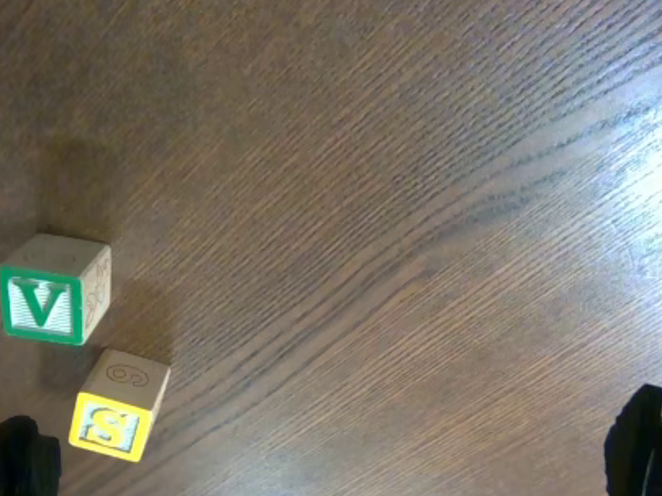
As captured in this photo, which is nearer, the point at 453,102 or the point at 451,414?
the point at 453,102

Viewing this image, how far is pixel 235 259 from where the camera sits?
214mm

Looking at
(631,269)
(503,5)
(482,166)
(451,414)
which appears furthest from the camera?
(451,414)

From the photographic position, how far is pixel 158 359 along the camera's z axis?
234 mm

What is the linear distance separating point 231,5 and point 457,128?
0.293 feet

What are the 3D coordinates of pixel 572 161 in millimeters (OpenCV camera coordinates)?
(89, -32, 201)

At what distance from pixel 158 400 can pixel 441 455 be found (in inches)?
5.52

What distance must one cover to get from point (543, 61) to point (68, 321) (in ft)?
0.631

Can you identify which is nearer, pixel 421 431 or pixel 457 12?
pixel 457 12

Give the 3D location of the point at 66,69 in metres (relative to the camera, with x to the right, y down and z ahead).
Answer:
(-0.093, -0.063, 0.182)

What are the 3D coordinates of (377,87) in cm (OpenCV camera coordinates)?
(1.6, -5.6, 18.8)

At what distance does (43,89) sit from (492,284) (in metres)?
0.187

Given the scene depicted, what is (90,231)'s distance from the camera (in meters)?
0.208

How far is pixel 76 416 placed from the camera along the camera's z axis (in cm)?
20.9

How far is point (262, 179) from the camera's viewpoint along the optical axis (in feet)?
0.659

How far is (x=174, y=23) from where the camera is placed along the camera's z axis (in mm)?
177

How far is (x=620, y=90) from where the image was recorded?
0.191 metres

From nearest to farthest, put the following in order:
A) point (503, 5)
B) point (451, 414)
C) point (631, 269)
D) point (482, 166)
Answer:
1. point (503, 5)
2. point (482, 166)
3. point (631, 269)
4. point (451, 414)

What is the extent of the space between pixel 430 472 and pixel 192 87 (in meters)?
0.213

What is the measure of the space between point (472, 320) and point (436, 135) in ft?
0.270

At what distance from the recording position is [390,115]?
0.192 metres

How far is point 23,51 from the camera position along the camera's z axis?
0.588 ft

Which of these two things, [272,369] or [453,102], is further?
[272,369]
